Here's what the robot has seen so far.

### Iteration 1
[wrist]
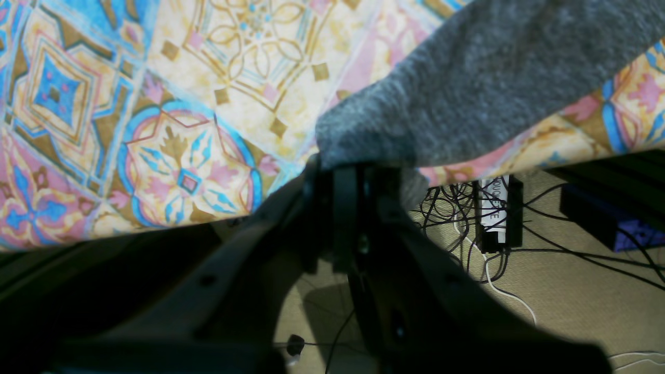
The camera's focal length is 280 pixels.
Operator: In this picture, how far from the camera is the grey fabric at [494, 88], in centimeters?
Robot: Approx. 11.2 cm.
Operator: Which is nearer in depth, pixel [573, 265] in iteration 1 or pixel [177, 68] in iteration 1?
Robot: Pixel [177, 68] in iteration 1.
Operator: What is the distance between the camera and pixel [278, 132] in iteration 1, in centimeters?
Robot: Approx. 14.5 cm.

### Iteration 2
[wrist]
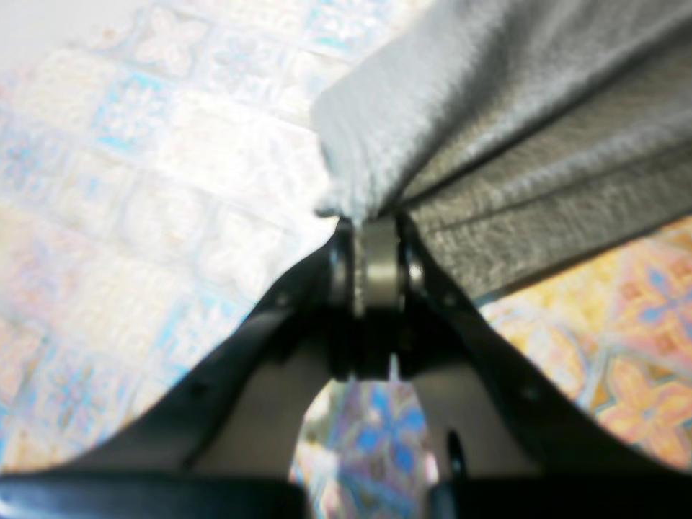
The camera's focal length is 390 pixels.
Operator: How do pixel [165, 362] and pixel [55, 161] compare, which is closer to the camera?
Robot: Pixel [165, 362].
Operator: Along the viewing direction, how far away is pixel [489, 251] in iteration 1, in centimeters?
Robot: Approx. 91.9 cm.
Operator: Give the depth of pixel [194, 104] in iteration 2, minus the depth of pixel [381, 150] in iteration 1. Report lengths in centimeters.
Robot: 32.0 cm.
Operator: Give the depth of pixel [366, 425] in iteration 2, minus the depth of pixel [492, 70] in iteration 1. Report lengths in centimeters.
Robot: 20.9 cm.
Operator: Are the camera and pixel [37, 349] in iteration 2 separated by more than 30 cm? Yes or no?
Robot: Yes.
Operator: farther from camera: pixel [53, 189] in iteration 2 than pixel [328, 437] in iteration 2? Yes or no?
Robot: Yes.
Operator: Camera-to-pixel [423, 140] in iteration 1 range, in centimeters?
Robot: Approx. 11.6 cm.
